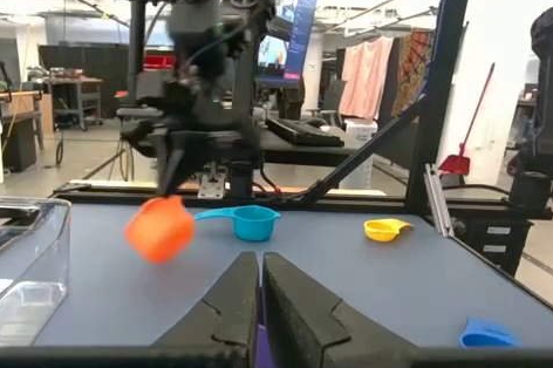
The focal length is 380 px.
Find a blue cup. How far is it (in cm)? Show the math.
Position in the image: (484, 334)
Edges: (463, 332), (510, 332)
Apparent span = 510 − 463 = 47 px
Real span ≈ 4.7 cm
Depth = focal length × real span ÷ apparent span = 380 × 4.7 ÷ 47 = 38.0 cm
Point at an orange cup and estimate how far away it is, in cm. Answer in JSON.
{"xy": [158, 232], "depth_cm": 43.5}
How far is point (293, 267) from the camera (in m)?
0.092
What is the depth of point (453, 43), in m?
0.679
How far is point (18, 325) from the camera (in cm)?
37.3
